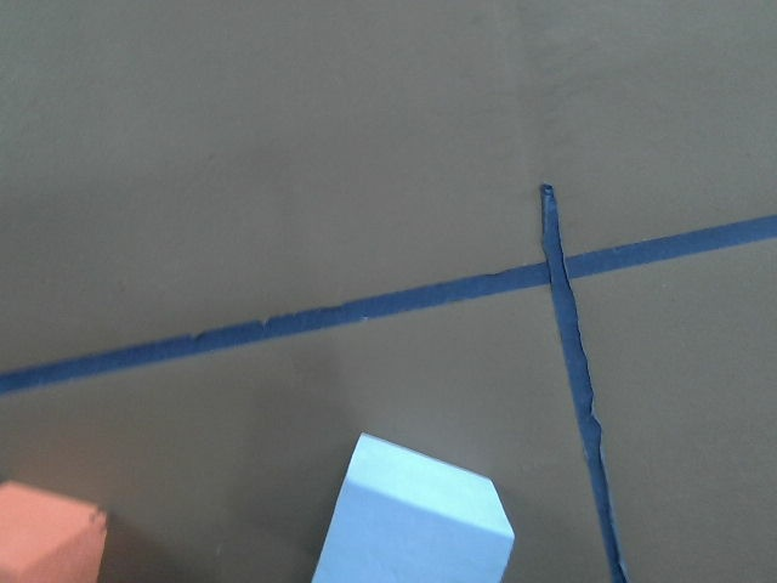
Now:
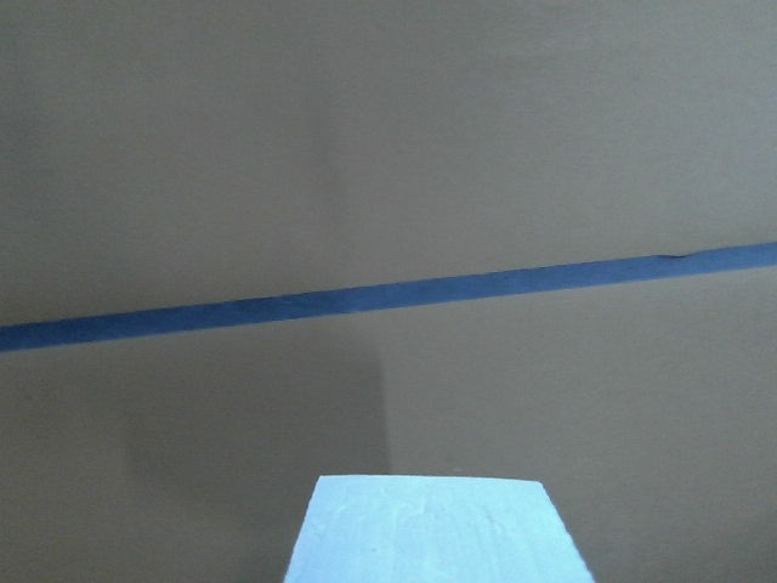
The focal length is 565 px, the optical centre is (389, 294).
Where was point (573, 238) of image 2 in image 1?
out of view
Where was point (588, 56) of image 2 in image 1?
out of view
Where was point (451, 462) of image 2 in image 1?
out of view
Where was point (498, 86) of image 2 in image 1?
out of view
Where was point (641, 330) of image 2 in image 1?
out of view
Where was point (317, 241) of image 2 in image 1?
out of view
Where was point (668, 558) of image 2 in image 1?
out of view
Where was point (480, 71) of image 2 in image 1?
out of view
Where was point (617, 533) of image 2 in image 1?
out of view
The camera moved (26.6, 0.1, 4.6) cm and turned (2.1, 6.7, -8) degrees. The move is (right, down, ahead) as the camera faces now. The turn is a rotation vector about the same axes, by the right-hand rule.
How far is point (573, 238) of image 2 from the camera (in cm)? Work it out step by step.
Match in image 1: out of view, so can't triangulate
Depth ~ 23.6 cm
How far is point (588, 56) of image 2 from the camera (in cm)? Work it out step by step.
Match in image 1: out of view, so can't triangulate
Depth ~ 24.0 cm
